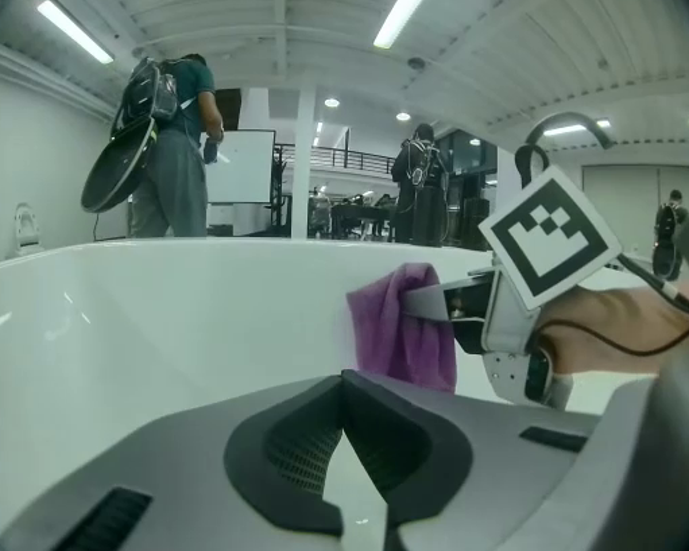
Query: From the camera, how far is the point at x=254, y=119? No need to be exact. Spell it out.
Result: Two hundred fifty-five centimetres.
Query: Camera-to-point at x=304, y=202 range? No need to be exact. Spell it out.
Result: Two hundred fifty-nine centimetres.
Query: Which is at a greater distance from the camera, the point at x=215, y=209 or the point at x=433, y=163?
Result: The point at x=215, y=209.
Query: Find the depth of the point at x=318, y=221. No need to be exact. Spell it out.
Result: Four hundred ninety-eight centimetres.
